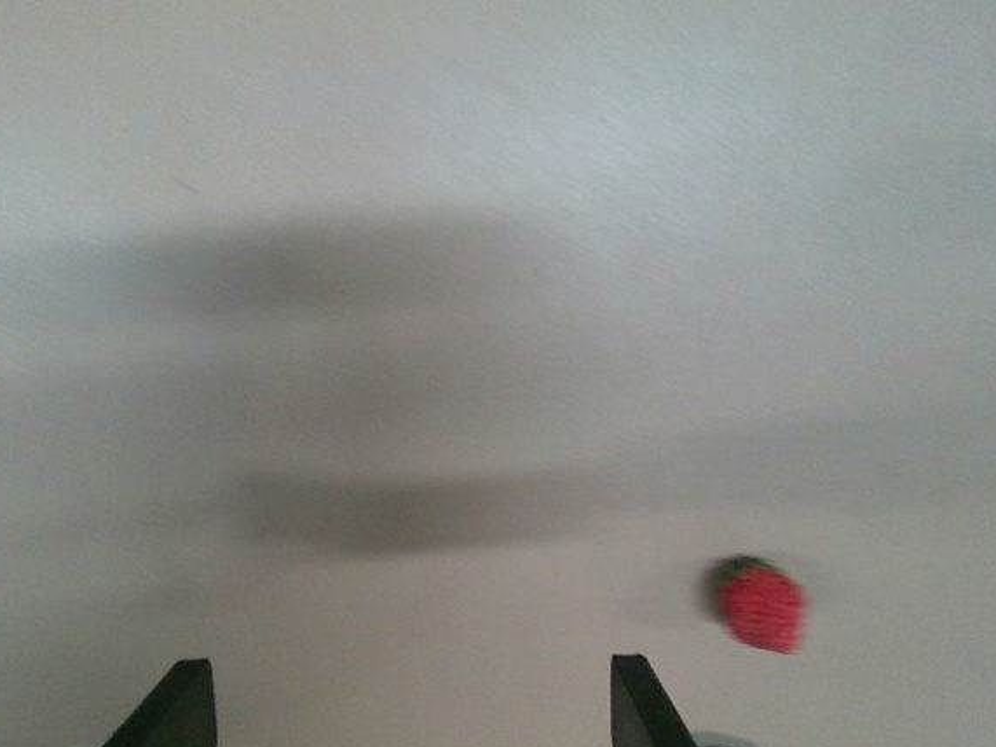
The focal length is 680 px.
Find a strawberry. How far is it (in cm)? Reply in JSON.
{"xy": [761, 603], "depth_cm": 25.4}
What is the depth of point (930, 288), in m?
0.238
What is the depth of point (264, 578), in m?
0.282
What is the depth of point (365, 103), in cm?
22.7
